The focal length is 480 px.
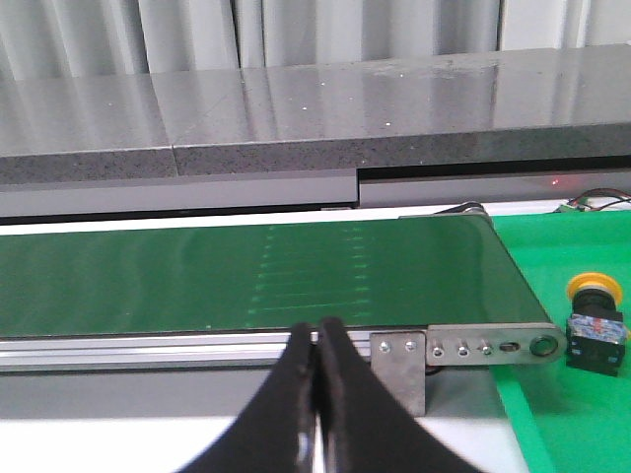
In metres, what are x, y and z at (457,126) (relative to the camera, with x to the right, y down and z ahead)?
(0.168, -0.121, 0.587)

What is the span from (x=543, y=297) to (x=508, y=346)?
156 mm

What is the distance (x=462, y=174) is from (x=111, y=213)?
467 millimetres

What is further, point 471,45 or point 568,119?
point 471,45

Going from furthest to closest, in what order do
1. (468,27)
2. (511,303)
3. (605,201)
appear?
(468,27) → (605,201) → (511,303)

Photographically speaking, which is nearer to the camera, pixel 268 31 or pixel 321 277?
pixel 321 277

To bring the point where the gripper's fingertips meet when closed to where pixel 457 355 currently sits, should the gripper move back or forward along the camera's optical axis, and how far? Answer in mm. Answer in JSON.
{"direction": "forward", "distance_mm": 180}

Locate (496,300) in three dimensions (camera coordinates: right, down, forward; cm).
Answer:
(11.5, 4.8, 31.5)

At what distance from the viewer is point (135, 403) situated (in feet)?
1.19

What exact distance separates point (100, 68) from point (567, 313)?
1279 mm

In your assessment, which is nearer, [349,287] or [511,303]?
[511,303]

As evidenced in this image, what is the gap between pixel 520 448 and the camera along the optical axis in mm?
253

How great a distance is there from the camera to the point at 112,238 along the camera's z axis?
17.33 inches

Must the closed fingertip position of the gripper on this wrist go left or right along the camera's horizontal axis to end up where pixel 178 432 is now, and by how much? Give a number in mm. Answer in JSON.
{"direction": "left", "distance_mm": 97}

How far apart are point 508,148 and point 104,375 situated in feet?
1.58

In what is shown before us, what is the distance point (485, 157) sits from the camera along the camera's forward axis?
0.57 metres

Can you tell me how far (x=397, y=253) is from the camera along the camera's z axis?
1.247 ft

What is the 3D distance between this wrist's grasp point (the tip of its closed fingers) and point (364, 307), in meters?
0.21

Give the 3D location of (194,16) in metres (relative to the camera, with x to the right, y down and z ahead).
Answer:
(-0.308, -0.520, 1.203)

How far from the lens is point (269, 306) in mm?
331

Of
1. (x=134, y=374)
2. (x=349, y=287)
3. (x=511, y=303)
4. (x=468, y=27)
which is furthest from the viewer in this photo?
(x=468, y=27)

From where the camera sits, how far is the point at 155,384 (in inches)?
14.87

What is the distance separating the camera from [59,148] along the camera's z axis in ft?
2.06

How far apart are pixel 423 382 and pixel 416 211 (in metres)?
0.32

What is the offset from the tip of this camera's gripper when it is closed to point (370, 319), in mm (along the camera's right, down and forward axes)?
(32, 28, 192)

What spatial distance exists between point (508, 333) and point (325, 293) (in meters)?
0.12

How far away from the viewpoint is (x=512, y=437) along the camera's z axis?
1.001 feet
